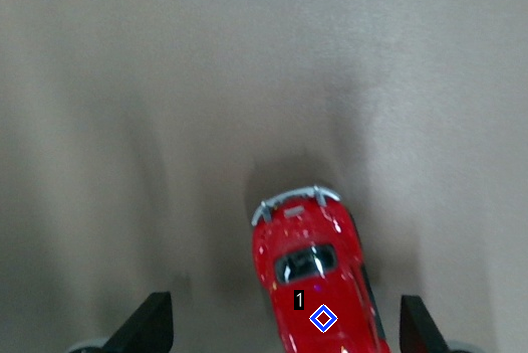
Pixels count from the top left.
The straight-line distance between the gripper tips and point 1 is 2.0 cm.
